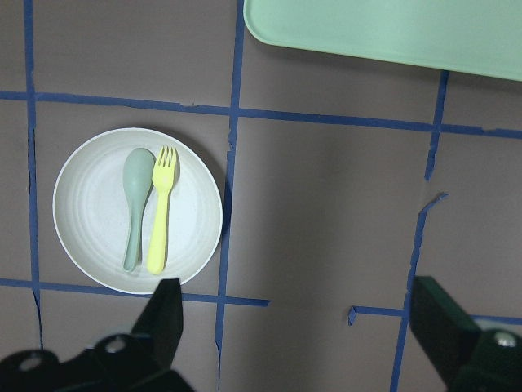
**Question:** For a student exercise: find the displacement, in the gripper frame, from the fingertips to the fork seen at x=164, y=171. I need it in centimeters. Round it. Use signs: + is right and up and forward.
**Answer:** (-14, 1, 29)

